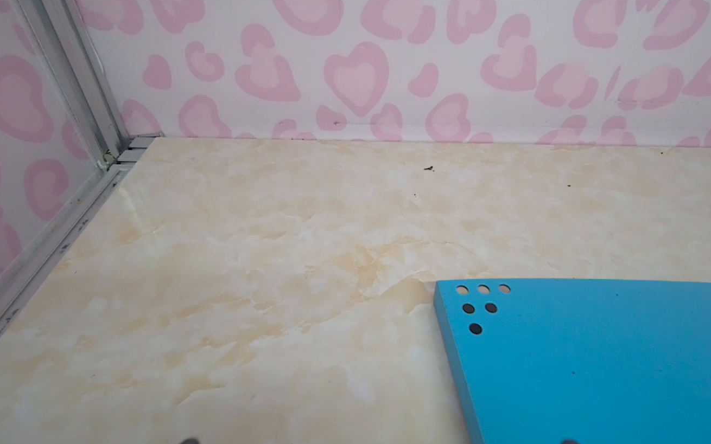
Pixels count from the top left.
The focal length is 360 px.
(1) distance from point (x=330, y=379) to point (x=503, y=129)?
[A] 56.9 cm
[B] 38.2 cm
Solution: B
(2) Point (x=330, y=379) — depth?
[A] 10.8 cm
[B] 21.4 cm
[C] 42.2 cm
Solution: B
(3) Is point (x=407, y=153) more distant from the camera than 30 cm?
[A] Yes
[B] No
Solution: A
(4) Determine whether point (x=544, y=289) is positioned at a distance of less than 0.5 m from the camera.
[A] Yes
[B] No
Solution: A
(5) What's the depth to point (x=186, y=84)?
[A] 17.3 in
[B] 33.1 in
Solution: A
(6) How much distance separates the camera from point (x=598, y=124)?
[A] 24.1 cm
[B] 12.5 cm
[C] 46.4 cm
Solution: C
